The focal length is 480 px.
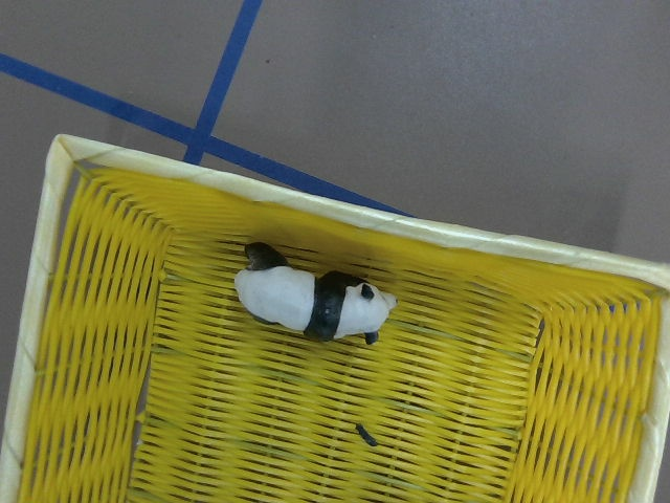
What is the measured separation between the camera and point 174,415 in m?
0.277

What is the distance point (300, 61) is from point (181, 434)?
22.5 centimetres

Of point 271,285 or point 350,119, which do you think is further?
point 350,119

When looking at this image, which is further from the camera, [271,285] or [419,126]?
[419,126]

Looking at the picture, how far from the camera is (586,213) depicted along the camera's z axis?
279 millimetres

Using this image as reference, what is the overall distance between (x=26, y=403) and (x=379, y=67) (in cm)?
24.8

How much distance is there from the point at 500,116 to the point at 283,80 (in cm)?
12.7

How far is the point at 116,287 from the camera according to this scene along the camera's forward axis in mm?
250

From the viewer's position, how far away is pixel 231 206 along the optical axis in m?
0.233

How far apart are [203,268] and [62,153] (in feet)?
0.302

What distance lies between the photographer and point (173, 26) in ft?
0.914

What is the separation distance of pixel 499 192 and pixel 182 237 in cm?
18.3

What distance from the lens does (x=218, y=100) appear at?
28.0cm

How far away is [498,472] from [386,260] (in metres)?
0.140

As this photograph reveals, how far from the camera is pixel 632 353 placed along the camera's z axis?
220 millimetres

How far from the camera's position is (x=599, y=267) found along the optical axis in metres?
0.206

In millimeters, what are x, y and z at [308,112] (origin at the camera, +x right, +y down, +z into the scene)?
(-16, -79, 279)

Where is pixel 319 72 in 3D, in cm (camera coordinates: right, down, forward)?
(-0.9, -10.2, 27.8)

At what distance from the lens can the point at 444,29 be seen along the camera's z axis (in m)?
0.275

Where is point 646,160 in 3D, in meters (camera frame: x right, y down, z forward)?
(0.179, -0.051, 0.276)

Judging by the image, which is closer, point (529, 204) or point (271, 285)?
point (271, 285)
